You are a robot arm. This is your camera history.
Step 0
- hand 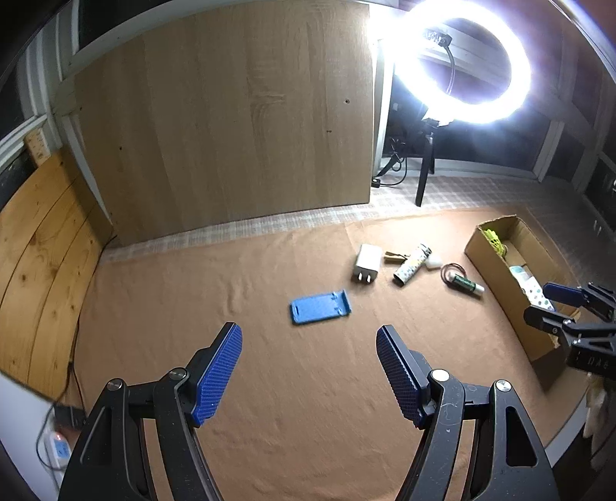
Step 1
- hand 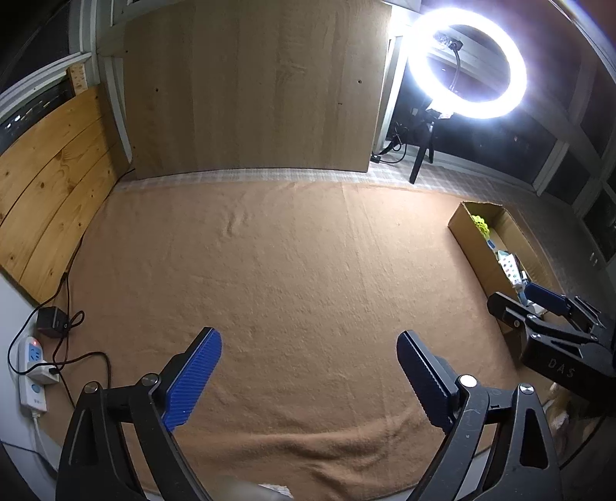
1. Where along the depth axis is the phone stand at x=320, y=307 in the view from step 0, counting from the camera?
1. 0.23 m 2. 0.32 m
2. 0.32 m
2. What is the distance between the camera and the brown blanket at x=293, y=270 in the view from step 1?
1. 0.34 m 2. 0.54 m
1. 0.34 m
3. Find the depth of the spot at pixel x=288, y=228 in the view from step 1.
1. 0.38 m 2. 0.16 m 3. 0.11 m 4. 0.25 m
1. 0.38 m
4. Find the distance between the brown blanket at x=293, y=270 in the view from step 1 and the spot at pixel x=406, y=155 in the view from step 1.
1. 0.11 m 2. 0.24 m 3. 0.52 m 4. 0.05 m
3. 0.52 m
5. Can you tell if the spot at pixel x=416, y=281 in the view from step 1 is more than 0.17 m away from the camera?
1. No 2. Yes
2. Yes
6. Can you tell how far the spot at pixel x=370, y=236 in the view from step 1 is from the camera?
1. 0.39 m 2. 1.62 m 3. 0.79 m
1. 0.39 m
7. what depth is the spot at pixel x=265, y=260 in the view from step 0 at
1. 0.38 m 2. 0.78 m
1. 0.38 m
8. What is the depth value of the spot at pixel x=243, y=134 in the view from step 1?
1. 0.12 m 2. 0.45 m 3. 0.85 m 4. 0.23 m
2. 0.45 m
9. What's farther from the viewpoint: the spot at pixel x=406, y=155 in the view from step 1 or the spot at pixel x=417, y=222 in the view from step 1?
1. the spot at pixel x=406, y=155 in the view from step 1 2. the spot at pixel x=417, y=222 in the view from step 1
1. the spot at pixel x=406, y=155 in the view from step 1
